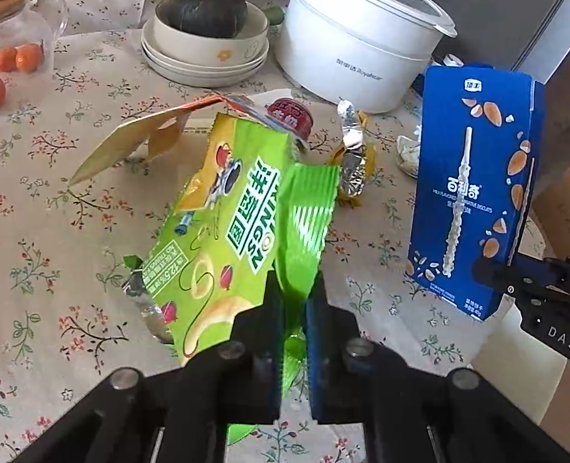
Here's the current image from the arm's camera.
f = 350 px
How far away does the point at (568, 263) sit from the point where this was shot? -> 7.7 in
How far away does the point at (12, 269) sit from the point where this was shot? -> 8.5 in
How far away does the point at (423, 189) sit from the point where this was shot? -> 9.9 in
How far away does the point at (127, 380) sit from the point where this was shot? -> 2.8 in
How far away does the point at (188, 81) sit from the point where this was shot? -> 14.7 in
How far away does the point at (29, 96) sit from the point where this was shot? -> 12.0 in
